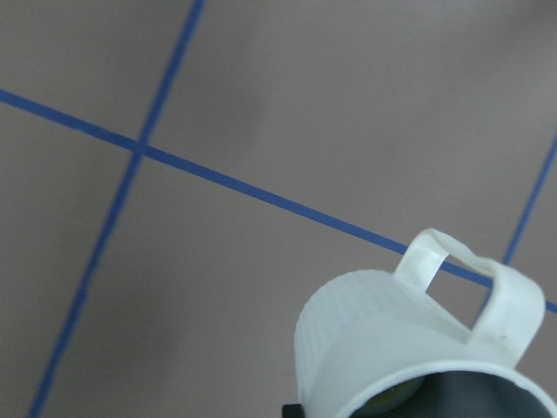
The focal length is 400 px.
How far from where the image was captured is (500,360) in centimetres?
14.6

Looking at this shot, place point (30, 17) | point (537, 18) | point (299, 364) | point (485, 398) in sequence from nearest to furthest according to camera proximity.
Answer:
point (485, 398), point (299, 364), point (30, 17), point (537, 18)

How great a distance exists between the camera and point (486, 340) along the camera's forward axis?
147 mm

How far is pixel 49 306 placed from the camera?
361mm

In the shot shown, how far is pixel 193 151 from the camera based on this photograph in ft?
1.201

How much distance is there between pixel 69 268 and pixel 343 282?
0.880 ft

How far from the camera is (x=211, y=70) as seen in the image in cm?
36.0

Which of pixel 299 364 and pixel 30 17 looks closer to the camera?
pixel 299 364

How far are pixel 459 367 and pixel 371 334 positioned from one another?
0.031 m

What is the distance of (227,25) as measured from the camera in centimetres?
35.7

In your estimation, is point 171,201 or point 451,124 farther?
point 451,124

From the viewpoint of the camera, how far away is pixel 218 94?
1.192ft

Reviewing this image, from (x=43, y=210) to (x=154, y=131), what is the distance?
11.7cm

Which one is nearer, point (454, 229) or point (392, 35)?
point (392, 35)

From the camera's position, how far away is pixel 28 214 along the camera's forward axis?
347mm

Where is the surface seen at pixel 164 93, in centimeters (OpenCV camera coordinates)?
(-10.1, -10.3, 35.5)

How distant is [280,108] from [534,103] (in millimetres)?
272

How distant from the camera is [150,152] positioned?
35.9 cm

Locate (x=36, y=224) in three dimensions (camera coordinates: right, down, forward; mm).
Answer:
(-209, 11, 350)

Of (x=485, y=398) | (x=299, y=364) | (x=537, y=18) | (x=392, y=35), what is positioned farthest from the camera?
(x=537, y=18)

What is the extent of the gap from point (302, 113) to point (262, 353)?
0.782 feet

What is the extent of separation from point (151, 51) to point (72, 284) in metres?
0.217

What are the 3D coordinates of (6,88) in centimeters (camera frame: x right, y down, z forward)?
(-22.4, -10.1, 33.2)
